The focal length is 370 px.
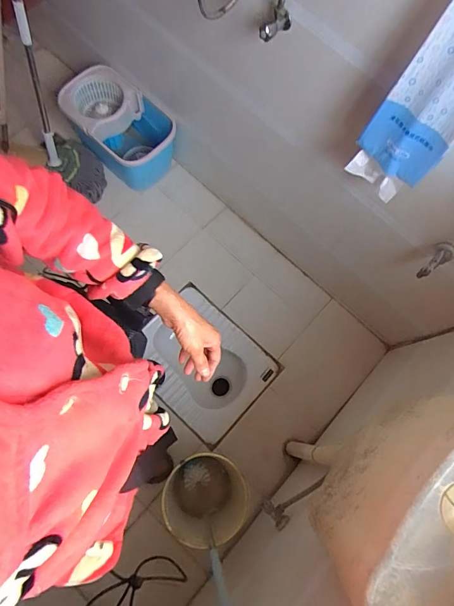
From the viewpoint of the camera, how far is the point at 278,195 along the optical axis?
143.0 centimetres

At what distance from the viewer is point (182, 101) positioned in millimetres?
1392

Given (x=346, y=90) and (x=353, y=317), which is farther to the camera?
(x=353, y=317)

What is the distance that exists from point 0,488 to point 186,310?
0.329 meters

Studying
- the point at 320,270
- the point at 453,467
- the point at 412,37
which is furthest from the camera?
the point at 320,270

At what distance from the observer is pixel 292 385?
1559mm

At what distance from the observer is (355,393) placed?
1.513 meters

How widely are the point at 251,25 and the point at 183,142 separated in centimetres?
72.1

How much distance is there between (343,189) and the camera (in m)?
1.168

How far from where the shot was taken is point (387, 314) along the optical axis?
4.753ft

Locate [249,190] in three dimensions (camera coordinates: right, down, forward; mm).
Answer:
(92, -461, 1526)

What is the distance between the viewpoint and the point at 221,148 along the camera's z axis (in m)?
1.423

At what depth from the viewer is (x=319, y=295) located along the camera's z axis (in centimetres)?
166.1

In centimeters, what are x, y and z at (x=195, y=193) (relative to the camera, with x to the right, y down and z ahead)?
(-14.4, -50.3, 171.5)

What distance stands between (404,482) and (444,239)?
668 millimetres

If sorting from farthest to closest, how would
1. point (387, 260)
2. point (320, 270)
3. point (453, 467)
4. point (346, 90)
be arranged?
point (320, 270) > point (387, 260) > point (346, 90) > point (453, 467)

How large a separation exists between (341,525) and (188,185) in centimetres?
148.3

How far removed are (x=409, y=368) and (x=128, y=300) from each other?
3.917ft

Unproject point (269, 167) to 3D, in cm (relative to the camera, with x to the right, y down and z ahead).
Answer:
(15.3, -48.7, 133.6)

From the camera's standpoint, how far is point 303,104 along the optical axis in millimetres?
1020

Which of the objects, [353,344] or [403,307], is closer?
[403,307]

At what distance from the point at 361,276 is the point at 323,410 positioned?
55.3cm
